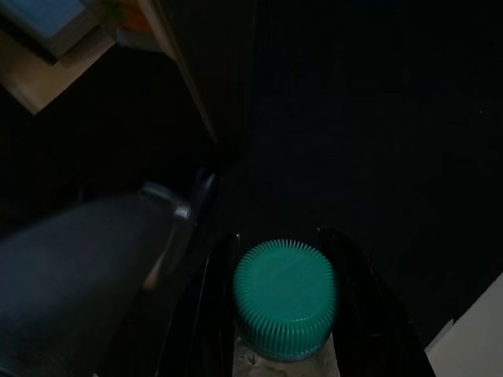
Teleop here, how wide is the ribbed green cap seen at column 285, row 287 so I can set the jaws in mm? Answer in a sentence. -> I'd say 25 mm.
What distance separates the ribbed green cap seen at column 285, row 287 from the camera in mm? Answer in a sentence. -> The camera is 77 mm from the ribbed green cap seen at column 285, row 287.
